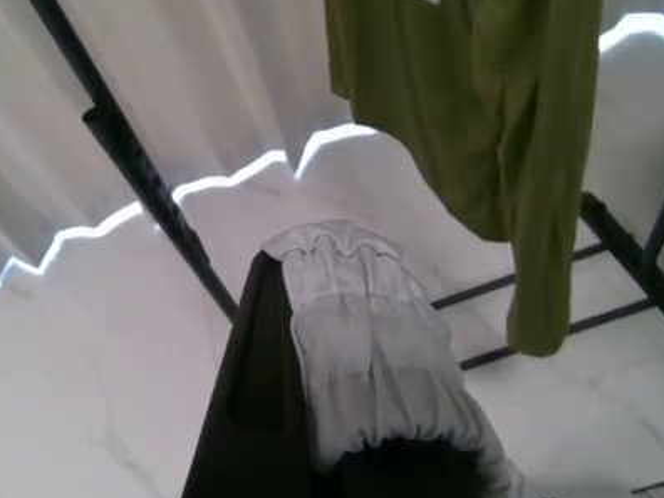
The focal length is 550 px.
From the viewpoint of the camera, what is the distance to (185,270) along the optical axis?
4.420 ft

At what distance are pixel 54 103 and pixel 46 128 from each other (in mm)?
81

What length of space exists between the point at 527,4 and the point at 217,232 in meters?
1.118

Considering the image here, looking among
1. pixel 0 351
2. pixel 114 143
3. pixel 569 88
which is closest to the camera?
pixel 569 88

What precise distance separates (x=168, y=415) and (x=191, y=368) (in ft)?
0.375

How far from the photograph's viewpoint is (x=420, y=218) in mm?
1308

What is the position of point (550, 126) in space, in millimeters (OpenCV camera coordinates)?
(154, -87, 421)

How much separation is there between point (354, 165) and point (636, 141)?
0.624m

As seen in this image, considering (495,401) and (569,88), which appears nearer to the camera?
(569,88)

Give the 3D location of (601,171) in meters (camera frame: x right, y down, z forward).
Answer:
(0.577, -0.166, 1.291)

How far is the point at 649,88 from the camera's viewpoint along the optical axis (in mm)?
1405

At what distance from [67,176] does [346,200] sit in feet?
2.378

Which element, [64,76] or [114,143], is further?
[64,76]

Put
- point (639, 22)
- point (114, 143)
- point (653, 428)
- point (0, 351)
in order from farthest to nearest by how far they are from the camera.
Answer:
point (639, 22)
point (0, 351)
point (653, 428)
point (114, 143)

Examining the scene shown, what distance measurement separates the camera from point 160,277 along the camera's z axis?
134.7 centimetres

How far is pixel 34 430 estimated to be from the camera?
115.2 cm

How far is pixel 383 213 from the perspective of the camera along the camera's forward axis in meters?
1.337

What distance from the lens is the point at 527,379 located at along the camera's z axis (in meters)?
1.035

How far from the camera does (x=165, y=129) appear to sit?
1.355m

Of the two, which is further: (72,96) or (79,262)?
(79,262)

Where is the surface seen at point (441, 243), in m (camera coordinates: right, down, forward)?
(0.235, -0.010, 1.253)

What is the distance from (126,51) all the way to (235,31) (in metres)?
0.247

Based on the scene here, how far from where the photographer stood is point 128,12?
1112 mm
